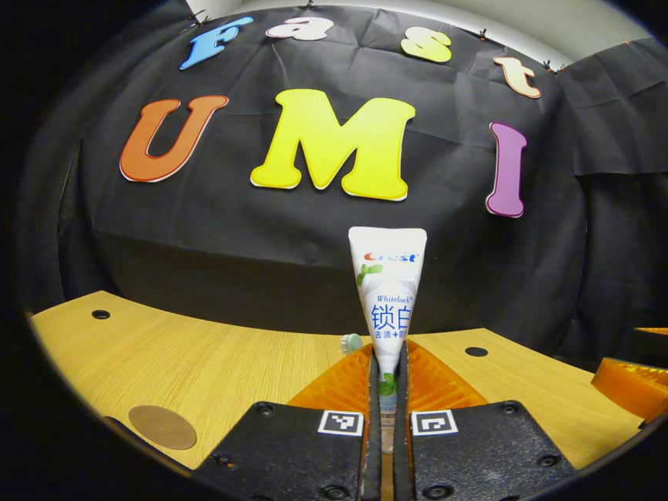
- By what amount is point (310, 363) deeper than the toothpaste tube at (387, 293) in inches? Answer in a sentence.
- Seen from the camera, point (310, 363) lies further off than the toothpaste tube at (387, 293) by about 10.7 inches.
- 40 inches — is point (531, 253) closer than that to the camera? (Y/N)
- Y
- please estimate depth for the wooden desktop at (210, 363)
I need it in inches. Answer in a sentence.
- From the look of it, the wooden desktop at (210, 363) is 13.1 inches from the camera.
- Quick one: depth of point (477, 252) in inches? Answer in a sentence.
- The scene depth at point (477, 252) is 20.7 inches.
